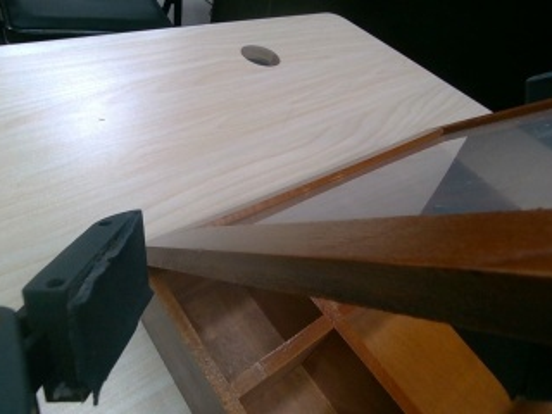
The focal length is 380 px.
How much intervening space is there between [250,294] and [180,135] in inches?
6.15

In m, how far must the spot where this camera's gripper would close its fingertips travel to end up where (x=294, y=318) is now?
0.12

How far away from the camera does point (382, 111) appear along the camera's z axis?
1.460 feet

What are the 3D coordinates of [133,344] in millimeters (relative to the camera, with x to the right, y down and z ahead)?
(-76, 73, 194)

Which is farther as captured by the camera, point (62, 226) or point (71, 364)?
point (62, 226)

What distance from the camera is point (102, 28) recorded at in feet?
2.86

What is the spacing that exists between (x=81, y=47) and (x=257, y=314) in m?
0.32

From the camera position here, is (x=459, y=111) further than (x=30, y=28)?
No

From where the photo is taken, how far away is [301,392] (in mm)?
200

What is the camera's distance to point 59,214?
23.1 centimetres

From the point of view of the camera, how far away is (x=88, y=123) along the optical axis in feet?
0.96

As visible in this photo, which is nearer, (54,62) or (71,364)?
(71,364)

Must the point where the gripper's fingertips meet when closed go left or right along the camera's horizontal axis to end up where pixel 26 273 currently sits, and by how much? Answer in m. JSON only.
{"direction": "left", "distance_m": 0.142}

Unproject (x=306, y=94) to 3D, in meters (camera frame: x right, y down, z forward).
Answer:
(0.033, -0.126, 0.422)

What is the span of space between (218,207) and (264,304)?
3.25 inches

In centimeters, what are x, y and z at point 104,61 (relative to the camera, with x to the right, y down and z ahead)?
(-16.8, -14.3, 35.5)

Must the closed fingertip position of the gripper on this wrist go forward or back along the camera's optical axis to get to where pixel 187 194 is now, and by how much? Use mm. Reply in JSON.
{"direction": "forward", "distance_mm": 160}

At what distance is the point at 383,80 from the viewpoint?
50.4 centimetres

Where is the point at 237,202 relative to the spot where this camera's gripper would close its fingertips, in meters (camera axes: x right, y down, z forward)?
(-0.031, -0.011, 0.169)

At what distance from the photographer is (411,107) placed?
1.553 feet

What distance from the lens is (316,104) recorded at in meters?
0.41

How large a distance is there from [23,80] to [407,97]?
1.403ft

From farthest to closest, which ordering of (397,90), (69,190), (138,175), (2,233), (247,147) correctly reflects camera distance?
(397,90) > (247,147) > (138,175) > (69,190) > (2,233)

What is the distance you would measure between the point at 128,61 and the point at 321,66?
0.24 meters

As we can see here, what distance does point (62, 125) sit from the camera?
28.4 cm

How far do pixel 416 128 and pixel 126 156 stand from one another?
323mm

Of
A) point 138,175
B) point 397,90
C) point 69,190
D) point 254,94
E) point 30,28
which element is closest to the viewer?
point 69,190
